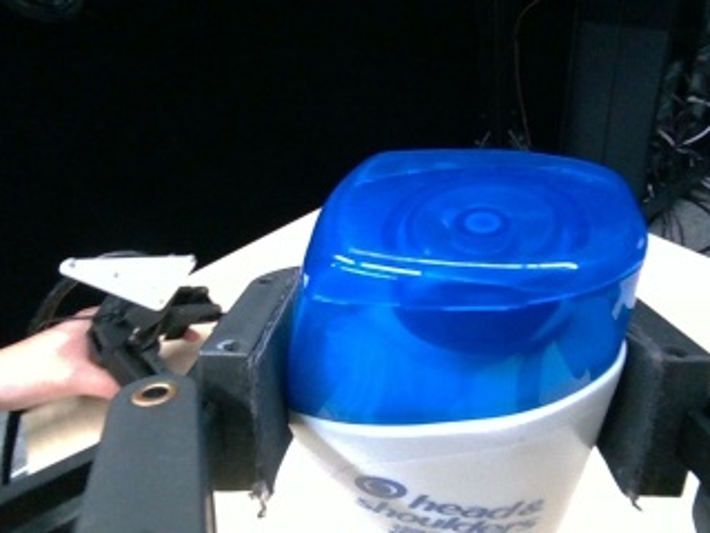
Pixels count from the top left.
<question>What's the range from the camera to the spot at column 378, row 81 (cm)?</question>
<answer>118.2 centimeters</answer>
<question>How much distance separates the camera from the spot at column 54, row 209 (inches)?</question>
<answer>36.6 inches</answer>
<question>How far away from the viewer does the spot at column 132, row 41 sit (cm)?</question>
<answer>87.5 centimeters</answer>
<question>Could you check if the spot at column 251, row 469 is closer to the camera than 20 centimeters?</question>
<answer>Yes</answer>
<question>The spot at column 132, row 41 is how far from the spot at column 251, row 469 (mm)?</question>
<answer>985 millimeters</answer>
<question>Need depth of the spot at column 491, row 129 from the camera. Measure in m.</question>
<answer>1.444 meters</answer>
